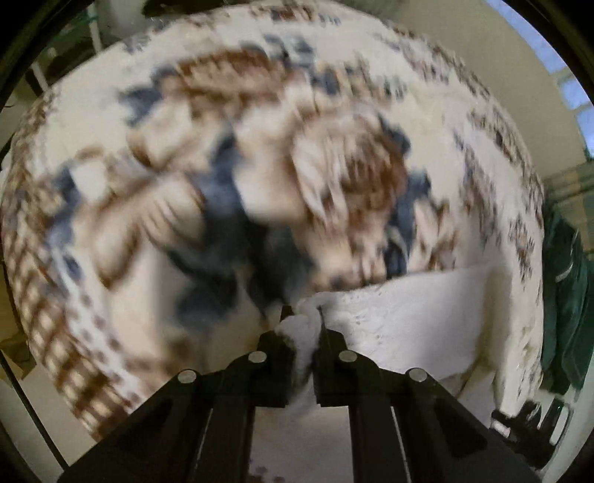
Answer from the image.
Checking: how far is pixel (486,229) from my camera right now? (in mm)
277 mm.
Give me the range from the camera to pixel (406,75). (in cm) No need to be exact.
31 cm.
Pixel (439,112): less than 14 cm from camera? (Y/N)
N.
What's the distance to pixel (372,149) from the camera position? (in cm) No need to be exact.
20 cm.
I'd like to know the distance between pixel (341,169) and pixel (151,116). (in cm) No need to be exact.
17 cm.
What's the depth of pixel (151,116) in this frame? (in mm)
128 mm.
